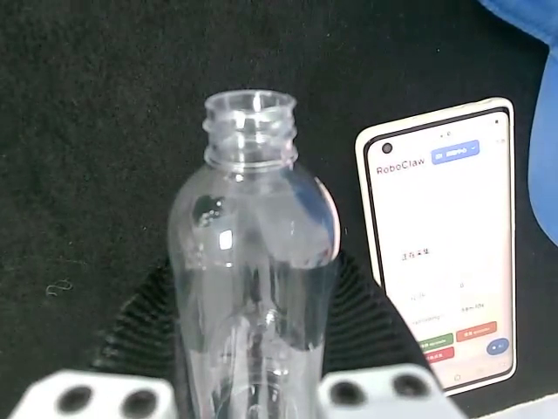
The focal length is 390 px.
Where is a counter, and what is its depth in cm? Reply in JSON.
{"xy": [87, 132], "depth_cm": 17.4}
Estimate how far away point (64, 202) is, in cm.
18.1
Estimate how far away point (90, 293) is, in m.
0.196
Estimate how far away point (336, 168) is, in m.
0.193
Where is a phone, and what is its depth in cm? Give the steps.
Location: (441, 253)
Edge pixels: (371, 260), (514, 240)
Size in pixels = √((514 − 371)² + (260 − 240)²) = 144 px
Physical size ≈ 7.7 cm
Depth = focal length × physical size ÷ size in pixels = 390 × 7.7 ÷ 144 = 20.9 cm
